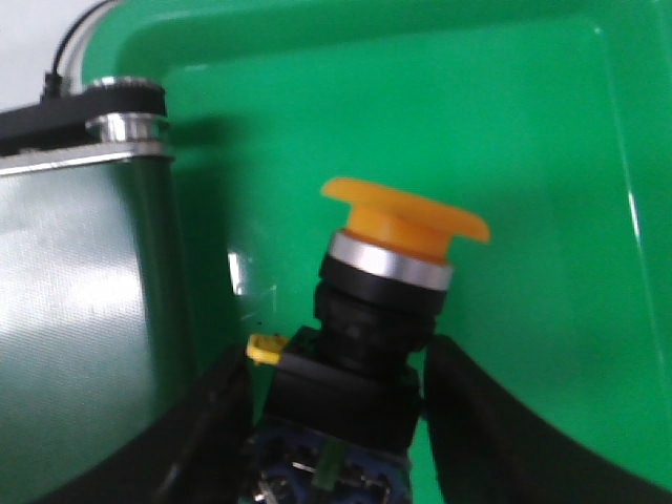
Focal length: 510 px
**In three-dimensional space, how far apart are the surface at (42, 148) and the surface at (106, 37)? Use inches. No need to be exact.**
2 inches.

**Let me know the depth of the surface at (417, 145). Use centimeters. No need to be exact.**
25 centimeters.

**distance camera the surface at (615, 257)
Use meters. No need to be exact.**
0.26 meters.

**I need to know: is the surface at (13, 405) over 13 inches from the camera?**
No.

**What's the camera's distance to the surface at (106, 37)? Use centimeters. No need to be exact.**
22 centimeters.

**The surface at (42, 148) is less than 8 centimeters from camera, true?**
No.

